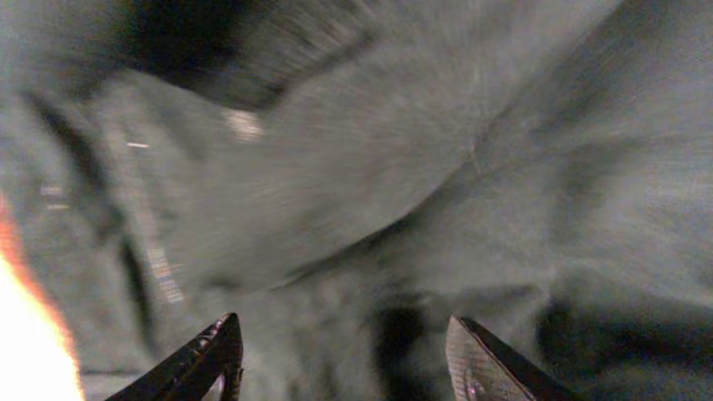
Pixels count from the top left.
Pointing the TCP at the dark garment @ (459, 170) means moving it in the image up.
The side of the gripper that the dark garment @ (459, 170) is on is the right.
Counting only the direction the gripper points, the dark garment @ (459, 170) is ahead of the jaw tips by 0.043 m.
